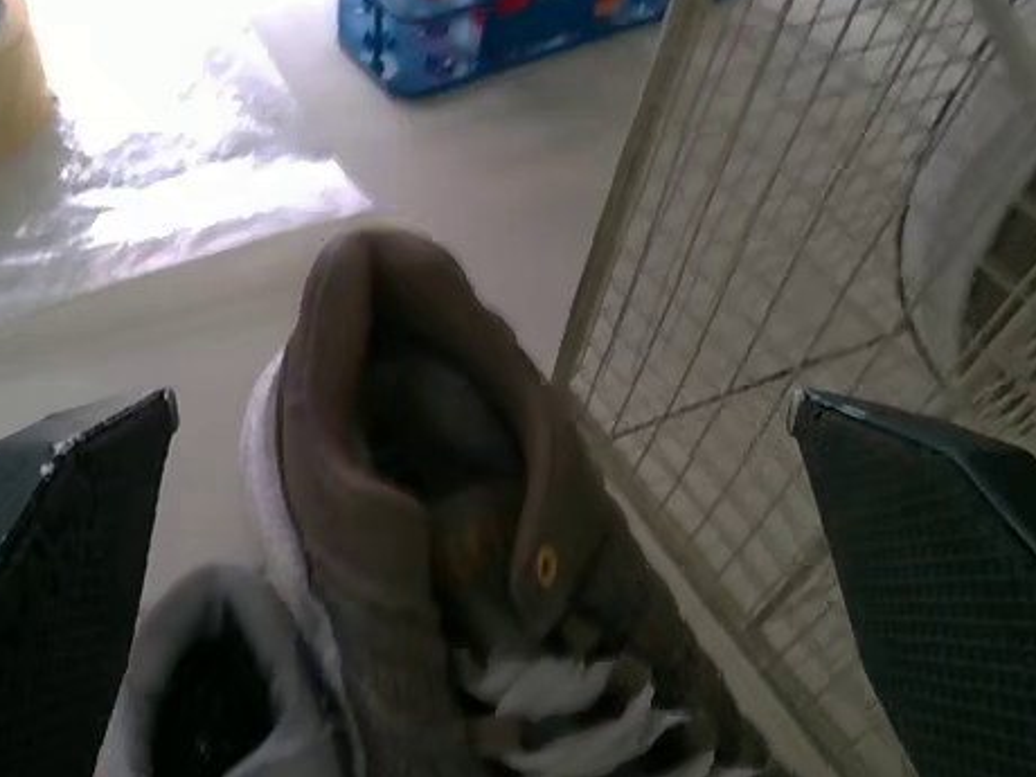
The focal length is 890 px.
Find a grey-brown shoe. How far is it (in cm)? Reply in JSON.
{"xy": [548, 737], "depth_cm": 18.5}
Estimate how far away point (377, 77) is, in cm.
43.6
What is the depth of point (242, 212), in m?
0.36
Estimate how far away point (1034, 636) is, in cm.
6.3
